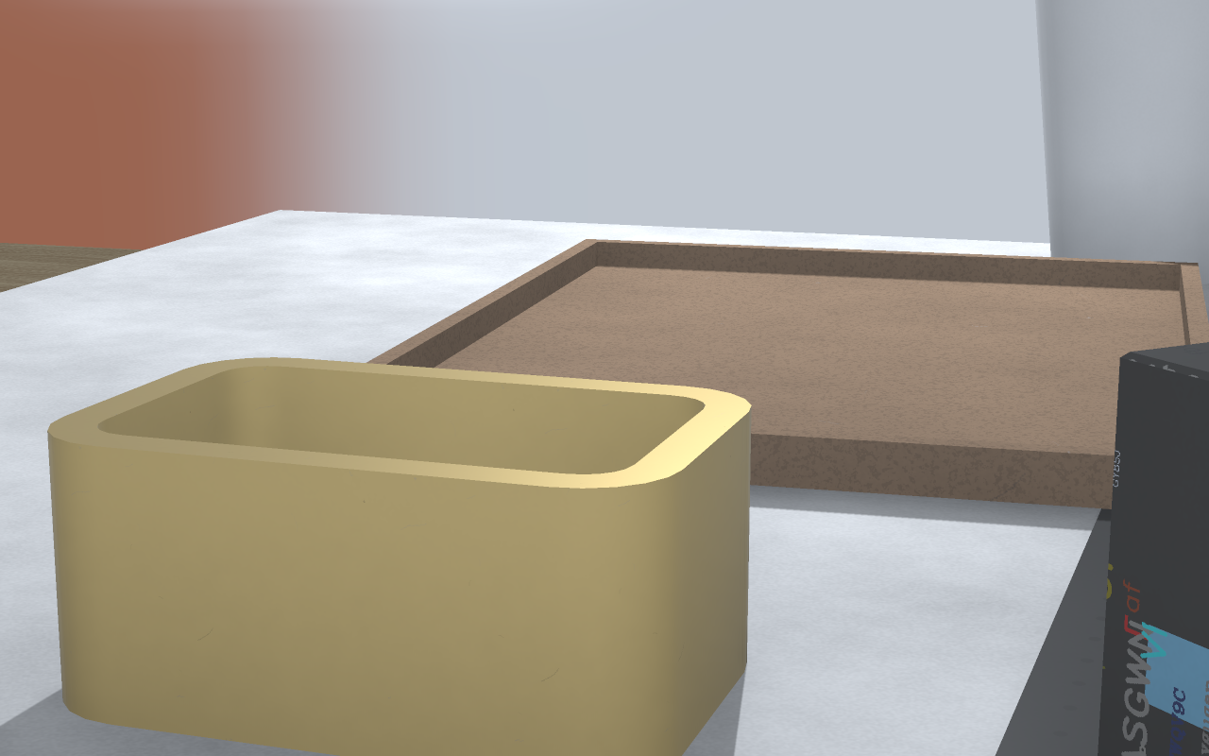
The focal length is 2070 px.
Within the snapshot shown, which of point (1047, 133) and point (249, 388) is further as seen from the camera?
point (1047, 133)

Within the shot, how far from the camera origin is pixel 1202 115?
65.7 centimetres

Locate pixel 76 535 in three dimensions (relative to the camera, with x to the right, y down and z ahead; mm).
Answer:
(-76, 23, 299)

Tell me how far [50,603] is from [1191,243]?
432mm

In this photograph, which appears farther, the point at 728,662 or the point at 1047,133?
the point at 1047,133

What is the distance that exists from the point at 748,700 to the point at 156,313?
1.170 ft

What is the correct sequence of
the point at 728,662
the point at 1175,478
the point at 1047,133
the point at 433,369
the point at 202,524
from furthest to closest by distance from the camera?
the point at 1047,133 > the point at 433,369 > the point at 728,662 > the point at 202,524 > the point at 1175,478

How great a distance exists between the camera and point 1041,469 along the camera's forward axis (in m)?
0.412

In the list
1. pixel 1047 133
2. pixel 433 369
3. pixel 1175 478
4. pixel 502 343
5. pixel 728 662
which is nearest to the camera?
pixel 1175 478

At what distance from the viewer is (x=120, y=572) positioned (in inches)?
11.71

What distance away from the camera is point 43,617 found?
35.0cm

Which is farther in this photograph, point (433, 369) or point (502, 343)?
point (502, 343)

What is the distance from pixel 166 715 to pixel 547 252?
456 millimetres

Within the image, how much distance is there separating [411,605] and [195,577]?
0.033 m

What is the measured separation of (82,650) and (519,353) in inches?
9.87

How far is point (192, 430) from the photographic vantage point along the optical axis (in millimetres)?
336

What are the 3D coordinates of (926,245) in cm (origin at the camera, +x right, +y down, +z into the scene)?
(11.9, -4.9, 76.3)

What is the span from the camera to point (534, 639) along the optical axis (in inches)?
10.97

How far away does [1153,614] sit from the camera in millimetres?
252

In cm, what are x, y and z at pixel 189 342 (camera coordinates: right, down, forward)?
(-11.7, -1.0, 58.2)

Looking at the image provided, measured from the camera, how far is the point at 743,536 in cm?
31.9

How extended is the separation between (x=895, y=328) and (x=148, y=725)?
1.054 feet

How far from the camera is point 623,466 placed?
33.2 cm
